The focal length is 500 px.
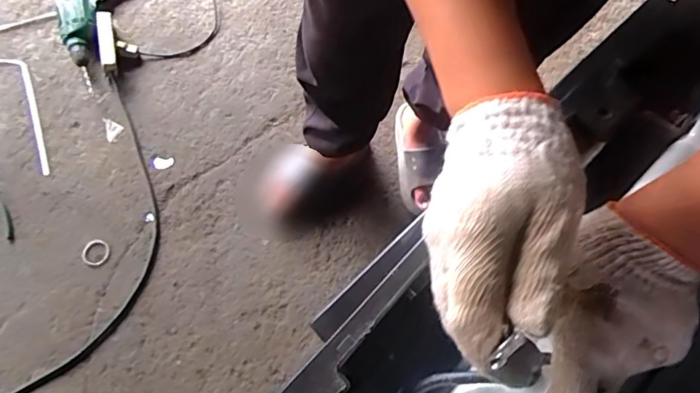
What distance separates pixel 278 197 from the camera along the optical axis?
44.12 inches

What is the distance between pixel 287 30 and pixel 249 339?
72.7 cm

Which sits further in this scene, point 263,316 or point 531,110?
point 263,316

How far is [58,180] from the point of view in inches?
45.83

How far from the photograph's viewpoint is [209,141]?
3.826ft

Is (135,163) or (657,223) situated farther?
(135,163)

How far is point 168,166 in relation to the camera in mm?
1152

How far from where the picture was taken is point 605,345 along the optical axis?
11.81 inches

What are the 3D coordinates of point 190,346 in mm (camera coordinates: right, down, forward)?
(-313, 295, 1047)

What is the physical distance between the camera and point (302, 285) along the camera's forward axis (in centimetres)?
106.6

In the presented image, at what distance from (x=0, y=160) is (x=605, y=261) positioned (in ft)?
4.228

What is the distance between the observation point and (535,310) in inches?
9.30

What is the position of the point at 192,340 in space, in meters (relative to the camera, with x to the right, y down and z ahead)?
(-0.310, 0.284, 1.050)

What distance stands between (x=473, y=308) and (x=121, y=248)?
102.5 centimetres

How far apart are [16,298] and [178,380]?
1.267ft

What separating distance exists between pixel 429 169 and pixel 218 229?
47.0cm

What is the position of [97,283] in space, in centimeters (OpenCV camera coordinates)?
(-51.6, 17.6, 109.2)

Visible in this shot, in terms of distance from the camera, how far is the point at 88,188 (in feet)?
3.813

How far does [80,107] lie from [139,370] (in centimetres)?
61.2

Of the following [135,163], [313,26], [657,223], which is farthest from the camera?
[135,163]

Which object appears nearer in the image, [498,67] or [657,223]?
[498,67]

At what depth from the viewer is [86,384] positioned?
1.045m

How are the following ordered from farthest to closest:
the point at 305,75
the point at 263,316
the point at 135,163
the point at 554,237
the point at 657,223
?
1. the point at 135,163
2. the point at 263,316
3. the point at 305,75
4. the point at 657,223
5. the point at 554,237
